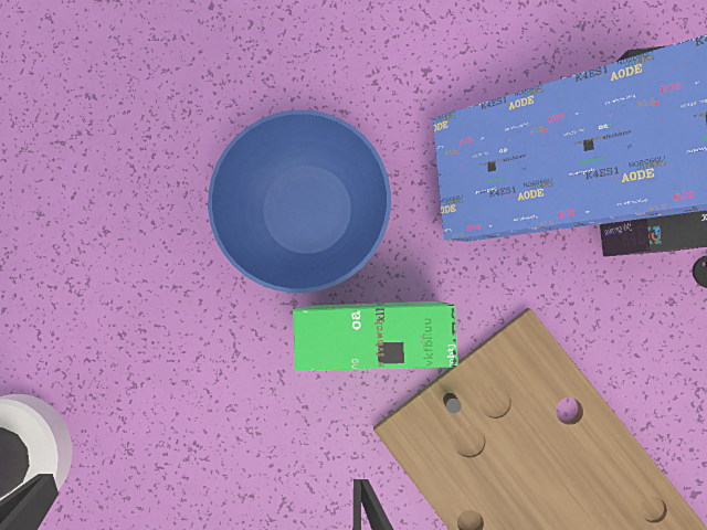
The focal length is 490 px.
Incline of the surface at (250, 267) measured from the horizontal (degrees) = 68
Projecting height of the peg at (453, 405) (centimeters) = 1.8
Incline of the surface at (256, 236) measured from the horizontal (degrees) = 44
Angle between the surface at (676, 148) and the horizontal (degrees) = 33
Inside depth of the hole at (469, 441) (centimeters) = 0.3
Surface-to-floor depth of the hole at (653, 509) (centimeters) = 0.4
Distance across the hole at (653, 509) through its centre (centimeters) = 1.8
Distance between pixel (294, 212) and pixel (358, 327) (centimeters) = 12.1
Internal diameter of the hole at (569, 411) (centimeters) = 1.9
